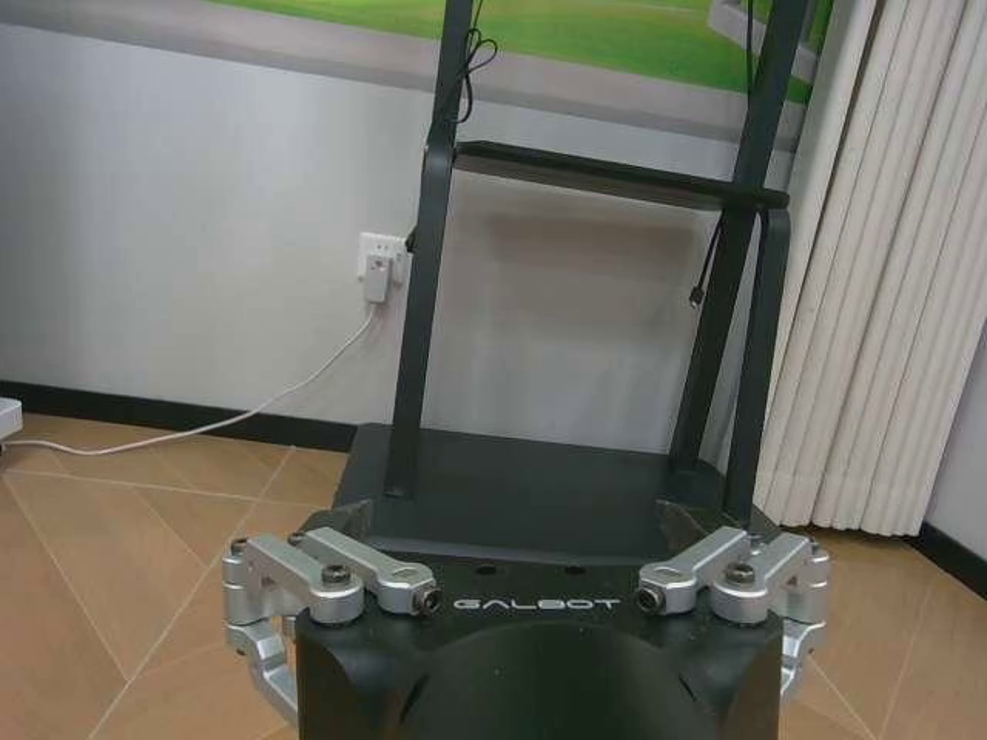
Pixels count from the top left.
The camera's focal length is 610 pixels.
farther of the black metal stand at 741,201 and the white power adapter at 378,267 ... the white power adapter
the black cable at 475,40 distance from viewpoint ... 101.8 centimeters
